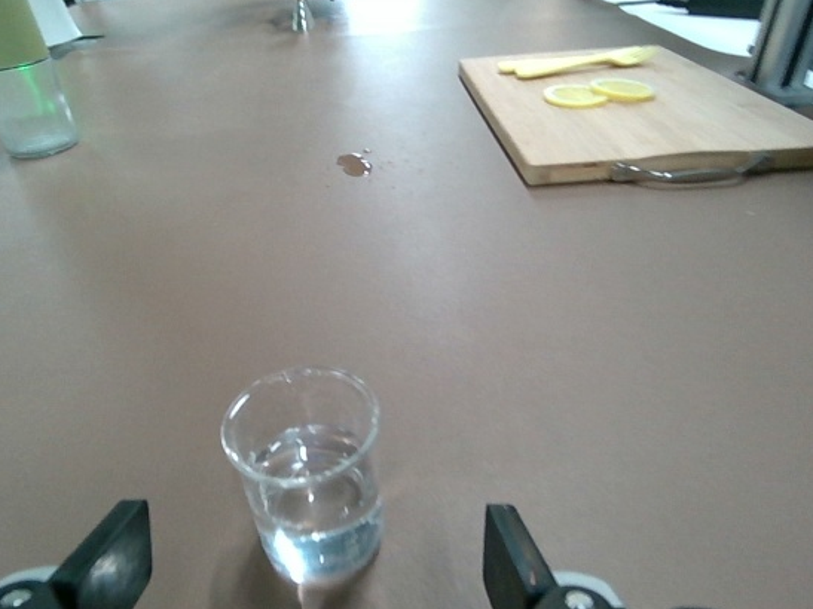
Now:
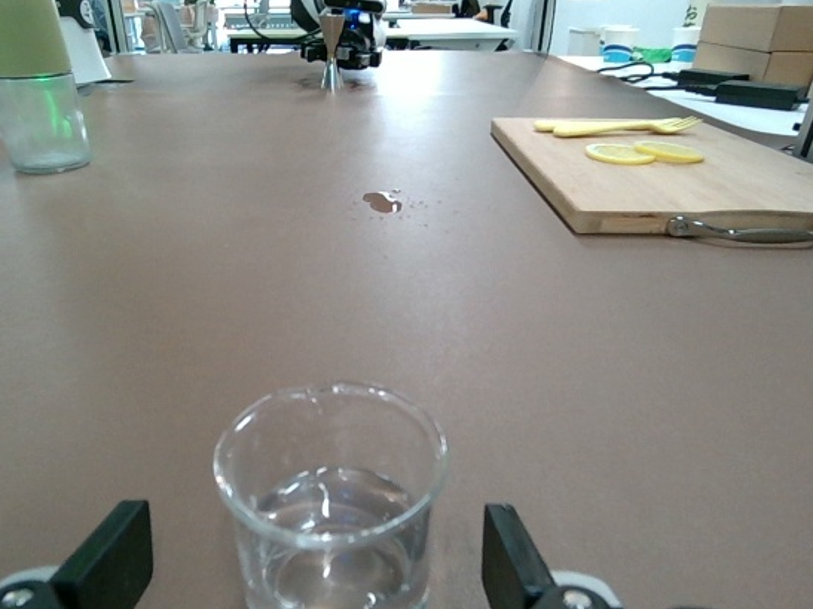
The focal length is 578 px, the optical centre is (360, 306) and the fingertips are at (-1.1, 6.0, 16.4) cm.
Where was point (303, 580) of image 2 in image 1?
[295, 505]
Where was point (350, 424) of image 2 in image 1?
[316, 394]
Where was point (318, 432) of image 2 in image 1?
[295, 402]
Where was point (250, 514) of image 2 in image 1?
[248, 468]
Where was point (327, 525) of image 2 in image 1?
[307, 465]
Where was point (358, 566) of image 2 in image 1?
[334, 491]
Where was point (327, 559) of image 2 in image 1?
[311, 489]
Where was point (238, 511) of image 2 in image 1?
[240, 467]
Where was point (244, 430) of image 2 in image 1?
[241, 407]
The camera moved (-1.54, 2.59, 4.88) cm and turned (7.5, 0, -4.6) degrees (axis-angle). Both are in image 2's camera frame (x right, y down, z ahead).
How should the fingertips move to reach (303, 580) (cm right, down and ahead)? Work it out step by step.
In image 1: (295, 505)
Lens distortion: small
With the camera's turn undone = (295, 505) rotated by (-7.5, 0, 4.6) degrees = (272, 588)
Parallax in x = 272 - 303 = -31 px
Pixels from centre = 272 - 360 = -88 px
Depth = (focal length × move right - pixels from centre × move ahead) / parallax = (578 × (-1.54) - (-88) × 4.88) / (-31) = (-890.12 - (-429.44)) / (-31) = -460.68 / (-31) = 14.9 cm
Right of the camera = (x - centre x) × depth / focal length = (303 - 360) × 14.9 / 578 = -1.5 cm
Down from the camera = (y - centre y) × depth / focal length = (580 - 306) × 14.9 / 578 = 7.1 cm
From the fingertips = (right, down, depth) - fingertips = (-1.5, 7.1, 14.9) - (-1.1, 6.0, 16.4) = (-0.4, 1.1, -1.5) cm
Would the fingertips close on that exact spot? yes
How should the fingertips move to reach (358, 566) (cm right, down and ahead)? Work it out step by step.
In image 1: (334, 491)
Lens distortion: small
With the camera's turn undone = (334, 491) rotated by (-7.5, 0, 4.6) degrees = (314, 576)
Parallax in x = 314 - 358 = -44 px
Pixels from centre = 314 - 360 = -46 px
Depth = (focal length × move right - pixels from centre × move ahead) / parallax = (578 × (-1.54) - (-46) × 4.88) / (-44) = (-890.12 - (-224.48)) / (-44) = -665.64 / (-44) = 15.1 cm
Right of the camera = (x - centre x) × depth / focal length = (358 - 360) × 15.1 / 578 = -0.1 cm
Down from the camera = (y - centre y) × depth / focal length = (566 - 306) × 15.1 / 578 = 6.8 cm
From the fingertips = (right, down, depth) - fingertips = (-0.1, 6.8, 15.1) - (-1.1, 6.0, 16.4) = (1.0, 0.8, -1.3) cm
Would the fingertips close on that exact spot? yes
